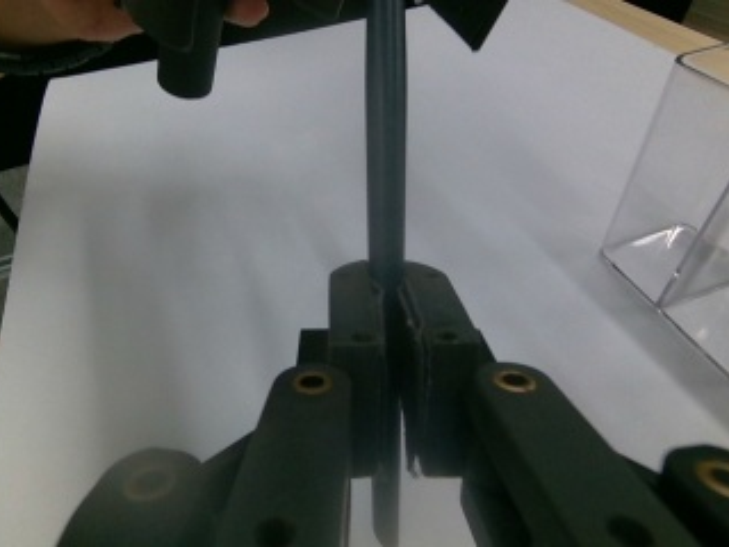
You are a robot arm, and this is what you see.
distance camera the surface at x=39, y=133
379 mm
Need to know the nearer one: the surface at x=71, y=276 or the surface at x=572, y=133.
The surface at x=71, y=276
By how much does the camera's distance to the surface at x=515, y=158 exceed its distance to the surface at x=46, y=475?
131 mm
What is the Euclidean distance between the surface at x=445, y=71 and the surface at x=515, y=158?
133 mm
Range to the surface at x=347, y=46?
456 mm
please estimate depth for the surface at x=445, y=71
410 mm
